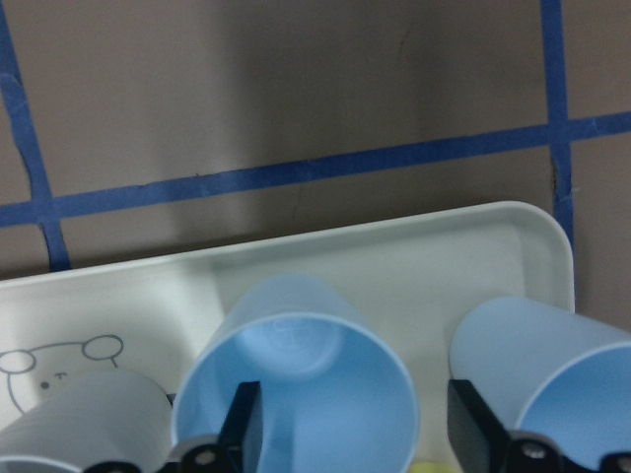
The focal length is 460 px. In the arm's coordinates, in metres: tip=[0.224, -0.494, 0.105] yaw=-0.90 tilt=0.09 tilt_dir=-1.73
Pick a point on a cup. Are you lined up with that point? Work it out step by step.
Cup: pixel (340, 408)
Where the gripper would land: (334, 331)
Error right in the picture ≈ 0.000 m
Error up in the picture ≈ -0.028 m
Picture right, in the arm's axes = (cos(yaw), sin(yaw)) = (cos(-0.90), sin(-0.90)) = (0.622, -0.783)
Picture up, in the arm's axes = (-sin(yaw), cos(yaw)) = (0.783, 0.622)
Move = error right × picture right + error up × picture up = 0.000 × (0.622, -0.783) + (-0.028) × (0.783, 0.622) = (-0.022, -0.017) m
New position = tip + move = (0.224, -0.494) + (-0.022, -0.017) = (0.202, -0.511) m
Distance to move = √((-0.022)² + (-0.017)²) = 0.028 m
Lined up (within 0.02 m)? 0.028 ≥ 0.02, so no
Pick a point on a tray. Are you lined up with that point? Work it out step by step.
Tray: pixel (143, 315)
Where the gripper would land: (334, 331)
Error right in the picture ≈ -0.097 m
Error up in the picture ≈ 0.007 m
Picture right, in the arm's axes = (cos(yaw), sin(yaw)) = (cos(-0.90), sin(-0.90)) = (0.622, -0.783)
Picture up, in the arm's axes = (-sin(yaw), cos(yaw)) = (0.783, 0.622)
Move = error right × picture right + error up × picture up = -0.097 × (0.622, -0.783) + 0.007 × (0.783, 0.622) = (-0.055, 0.080) m
New position = tip + move = (0.224, -0.494) + (-0.055, 0.080) = (0.169, -0.414) m
Distance to move = √((-0.055)² + 0.080²) = 0.097 m
Lined up (within 0.02 m)? 0.097 ≥ 0.02, so no
